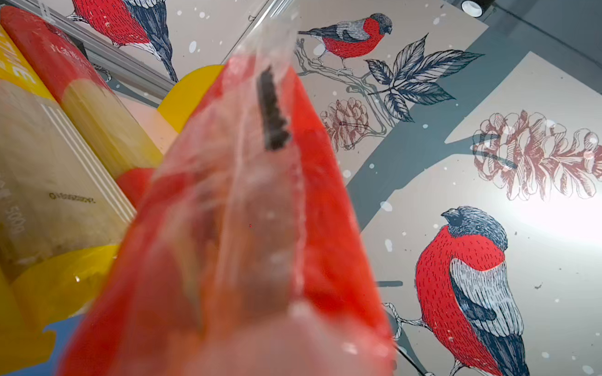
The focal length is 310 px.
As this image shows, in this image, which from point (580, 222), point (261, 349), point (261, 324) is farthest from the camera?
point (580, 222)

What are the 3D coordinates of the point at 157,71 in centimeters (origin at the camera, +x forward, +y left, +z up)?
(62.6, 31.6, 24.0)

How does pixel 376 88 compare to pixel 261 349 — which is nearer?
pixel 261 349

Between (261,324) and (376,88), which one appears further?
(376,88)

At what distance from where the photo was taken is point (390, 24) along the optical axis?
710 millimetres

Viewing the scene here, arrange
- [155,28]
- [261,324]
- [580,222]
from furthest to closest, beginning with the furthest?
[580,222]
[155,28]
[261,324]

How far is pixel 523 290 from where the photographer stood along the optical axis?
26.54 inches

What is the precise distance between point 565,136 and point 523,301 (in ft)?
0.977

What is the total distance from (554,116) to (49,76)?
802 mm

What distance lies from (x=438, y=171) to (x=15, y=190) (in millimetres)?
702

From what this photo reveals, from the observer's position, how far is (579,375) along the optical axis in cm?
66.5

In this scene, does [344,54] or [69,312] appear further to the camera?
[344,54]

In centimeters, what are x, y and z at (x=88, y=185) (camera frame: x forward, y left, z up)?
(15.6, 11.7, 0.1)

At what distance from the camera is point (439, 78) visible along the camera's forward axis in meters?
0.688

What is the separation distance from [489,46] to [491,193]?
27.5cm

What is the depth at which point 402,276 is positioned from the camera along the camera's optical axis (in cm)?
71.1

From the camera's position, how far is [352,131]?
0.726 m

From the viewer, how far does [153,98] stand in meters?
0.674

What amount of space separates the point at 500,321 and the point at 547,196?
9.39 inches

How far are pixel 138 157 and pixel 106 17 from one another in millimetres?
412

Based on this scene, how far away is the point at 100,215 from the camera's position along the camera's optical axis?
146 millimetres

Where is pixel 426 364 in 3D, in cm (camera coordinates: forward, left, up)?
(70.8, -24.3, -32.6)

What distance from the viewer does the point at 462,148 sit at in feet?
2.240
